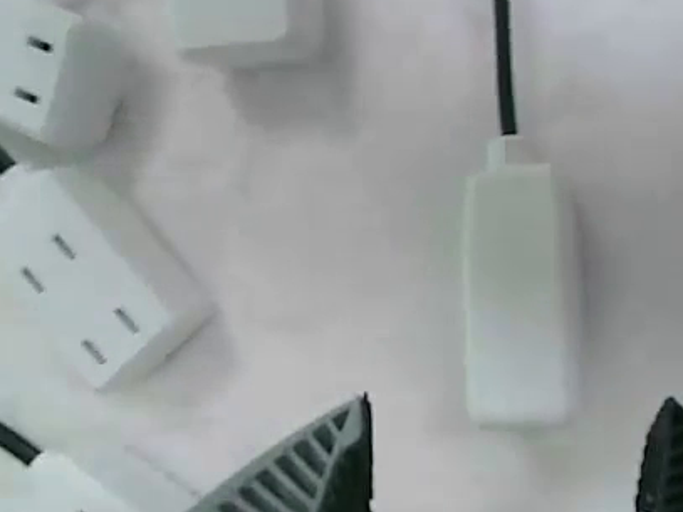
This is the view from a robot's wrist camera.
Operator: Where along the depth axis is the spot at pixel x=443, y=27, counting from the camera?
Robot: The depth is 0.167 metres.
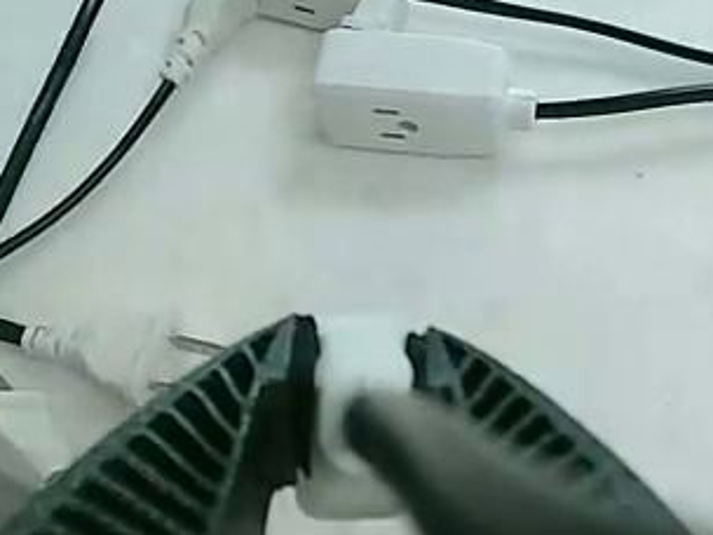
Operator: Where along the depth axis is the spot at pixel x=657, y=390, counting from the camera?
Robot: The depth is 0.240 metres.
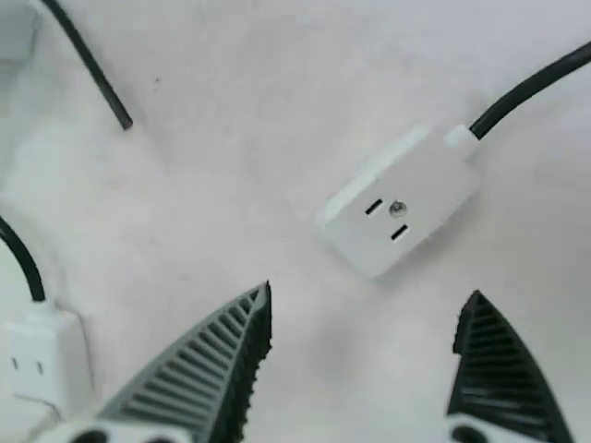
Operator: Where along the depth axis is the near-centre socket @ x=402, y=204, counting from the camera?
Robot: The depth is 0.141 metres.
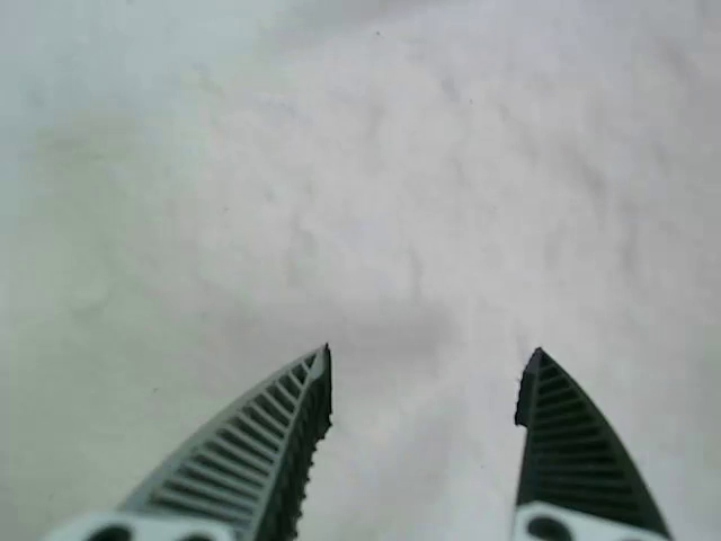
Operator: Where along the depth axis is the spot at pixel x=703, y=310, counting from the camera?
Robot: The depth is 0.139 metres.
